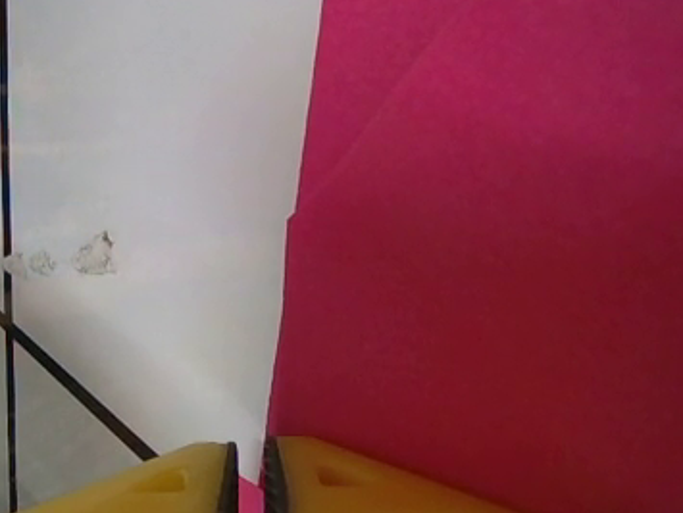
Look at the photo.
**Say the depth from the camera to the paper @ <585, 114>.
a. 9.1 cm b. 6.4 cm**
b.

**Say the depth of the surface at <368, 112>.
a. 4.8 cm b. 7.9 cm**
b.

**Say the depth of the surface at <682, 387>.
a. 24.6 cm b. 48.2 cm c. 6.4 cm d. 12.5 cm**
c.

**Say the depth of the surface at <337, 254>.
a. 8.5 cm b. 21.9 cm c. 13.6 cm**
a.

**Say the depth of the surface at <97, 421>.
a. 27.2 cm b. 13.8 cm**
b.

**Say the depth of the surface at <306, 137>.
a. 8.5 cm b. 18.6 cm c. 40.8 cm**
a.

